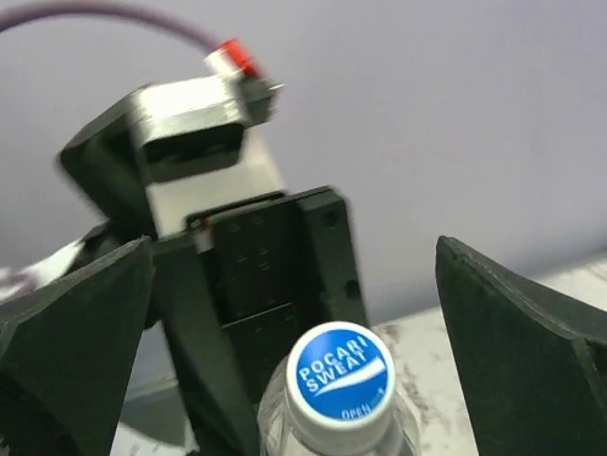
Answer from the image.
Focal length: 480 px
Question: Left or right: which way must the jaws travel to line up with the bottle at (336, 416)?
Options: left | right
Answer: right

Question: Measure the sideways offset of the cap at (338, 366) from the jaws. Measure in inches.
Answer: Right: 0.5 inches.

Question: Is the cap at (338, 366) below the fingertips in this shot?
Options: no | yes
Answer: yes

